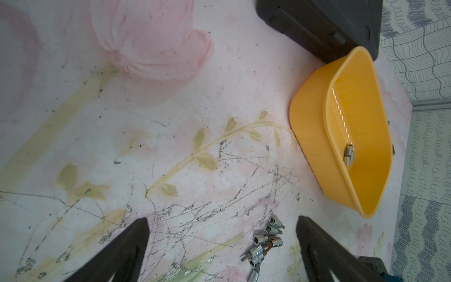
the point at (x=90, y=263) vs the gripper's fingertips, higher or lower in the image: lower
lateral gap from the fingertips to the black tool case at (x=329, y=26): right by 141 mm
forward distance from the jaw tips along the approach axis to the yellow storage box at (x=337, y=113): 245 mm
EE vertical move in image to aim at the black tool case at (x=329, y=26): up
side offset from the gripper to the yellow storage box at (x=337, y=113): right by 233 mm
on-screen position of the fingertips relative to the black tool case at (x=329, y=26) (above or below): below
